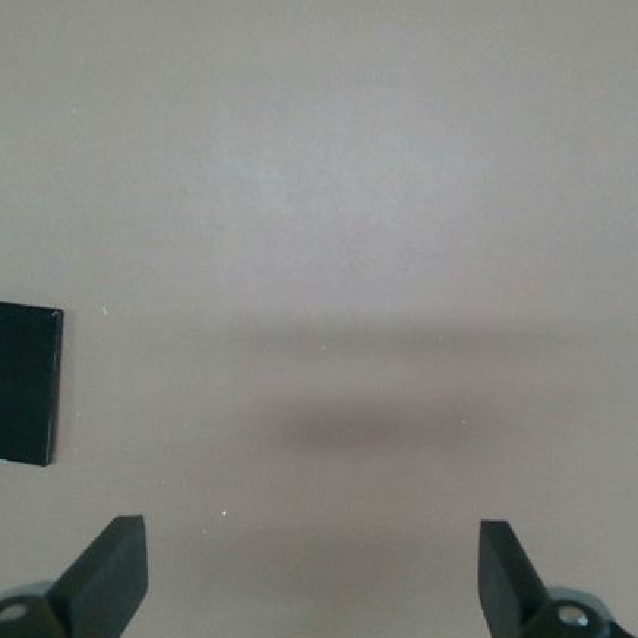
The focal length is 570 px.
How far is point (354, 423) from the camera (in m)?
0.56
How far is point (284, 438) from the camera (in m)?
0.56
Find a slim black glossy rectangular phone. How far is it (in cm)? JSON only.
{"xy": [22, 335], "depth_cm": 54.0}
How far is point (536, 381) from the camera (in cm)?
55.7
